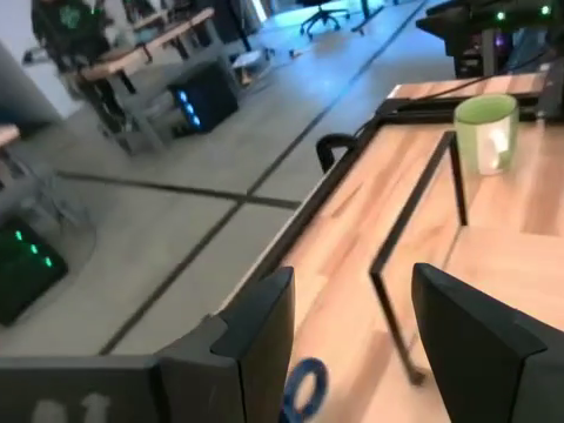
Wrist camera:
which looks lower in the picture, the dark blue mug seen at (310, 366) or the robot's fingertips The dark blue mug seen at (310, 366).
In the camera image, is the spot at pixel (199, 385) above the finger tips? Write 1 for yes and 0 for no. 0.
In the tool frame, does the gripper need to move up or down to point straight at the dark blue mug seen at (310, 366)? Down.
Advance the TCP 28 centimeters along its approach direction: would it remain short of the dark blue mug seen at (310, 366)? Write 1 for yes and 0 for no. 0
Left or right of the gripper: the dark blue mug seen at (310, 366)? Left.
